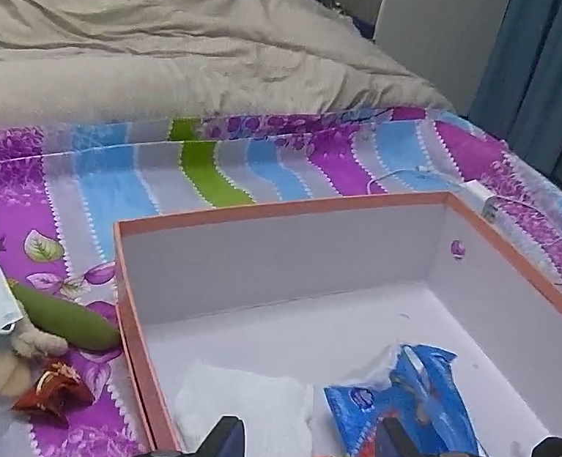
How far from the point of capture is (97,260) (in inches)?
21.93

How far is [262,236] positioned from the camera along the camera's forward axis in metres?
0.488

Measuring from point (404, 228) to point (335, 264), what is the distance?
3.19 inches

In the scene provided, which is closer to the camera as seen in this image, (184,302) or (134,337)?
(134,337)

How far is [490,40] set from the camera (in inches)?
90.85

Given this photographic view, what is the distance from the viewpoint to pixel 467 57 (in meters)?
2.313

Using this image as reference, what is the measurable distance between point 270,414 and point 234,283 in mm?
131

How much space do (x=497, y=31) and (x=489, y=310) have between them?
7.218 feet

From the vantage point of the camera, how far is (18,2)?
0.948 metres

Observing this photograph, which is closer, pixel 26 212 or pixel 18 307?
pixel 18 307

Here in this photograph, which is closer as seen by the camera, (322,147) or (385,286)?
(385,286)

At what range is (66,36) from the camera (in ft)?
3.127

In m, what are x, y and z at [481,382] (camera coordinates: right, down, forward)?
(0.191, 0.143, 0.482)

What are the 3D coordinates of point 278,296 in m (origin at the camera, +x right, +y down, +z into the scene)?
(-0.002, 0.066, 0.535)

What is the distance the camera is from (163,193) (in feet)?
2.188

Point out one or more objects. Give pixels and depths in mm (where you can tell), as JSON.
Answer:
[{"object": "bed", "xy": [239, 165], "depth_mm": 751}, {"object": "orange box", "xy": [546, 313], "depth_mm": 436}, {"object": "blue wipes packet", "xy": [407, 400], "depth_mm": 388}, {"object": "white tissue", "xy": [253, 422]}]

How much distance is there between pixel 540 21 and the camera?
2143 mm

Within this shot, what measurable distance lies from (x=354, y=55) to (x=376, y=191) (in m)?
0.461
